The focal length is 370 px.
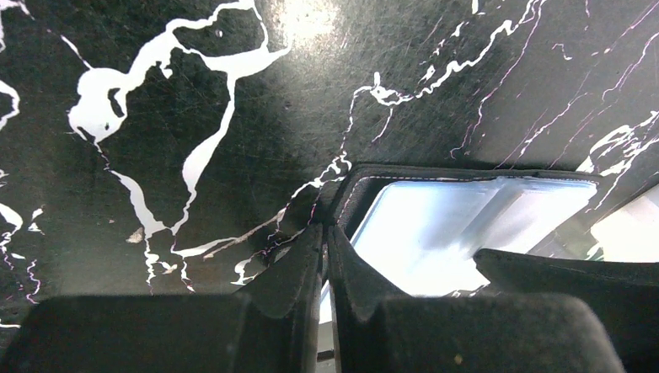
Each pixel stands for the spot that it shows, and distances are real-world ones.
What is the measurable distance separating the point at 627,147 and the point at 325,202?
0.17 metres

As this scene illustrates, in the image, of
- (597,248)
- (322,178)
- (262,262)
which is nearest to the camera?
(322,178)

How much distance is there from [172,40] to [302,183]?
0.06 meters

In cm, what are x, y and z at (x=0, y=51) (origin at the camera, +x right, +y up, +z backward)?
(-6.4, 2.6, -7.0)

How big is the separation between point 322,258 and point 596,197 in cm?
19.5

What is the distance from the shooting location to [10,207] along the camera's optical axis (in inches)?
3.71

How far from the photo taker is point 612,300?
0.503 ft

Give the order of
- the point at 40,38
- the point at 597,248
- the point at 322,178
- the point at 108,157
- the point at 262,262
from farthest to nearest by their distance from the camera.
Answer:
the point at 597,248, the point at 262,262, the point at 322,178, the point at 108,157, the point at 40,38

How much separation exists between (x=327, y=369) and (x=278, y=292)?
262 millimetres

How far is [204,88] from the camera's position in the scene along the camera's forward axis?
89 millimetres

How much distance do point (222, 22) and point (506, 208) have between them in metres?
0.16

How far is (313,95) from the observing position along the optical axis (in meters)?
0.10

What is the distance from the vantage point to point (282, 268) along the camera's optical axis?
97 mm

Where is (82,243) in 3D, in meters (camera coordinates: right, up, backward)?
(-0.077, -0.018, -0.112)

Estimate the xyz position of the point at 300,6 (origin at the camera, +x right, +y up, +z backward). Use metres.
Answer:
(-0.007, 0.041, -0.083)

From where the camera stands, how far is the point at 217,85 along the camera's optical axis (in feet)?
0.30

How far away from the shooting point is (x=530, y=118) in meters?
0.14

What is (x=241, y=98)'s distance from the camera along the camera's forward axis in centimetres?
9.5

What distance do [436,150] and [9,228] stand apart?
0.448ft

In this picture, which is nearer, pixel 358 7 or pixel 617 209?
pixel 358 7

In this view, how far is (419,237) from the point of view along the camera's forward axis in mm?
168

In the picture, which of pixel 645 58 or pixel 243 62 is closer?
pixel 243 62
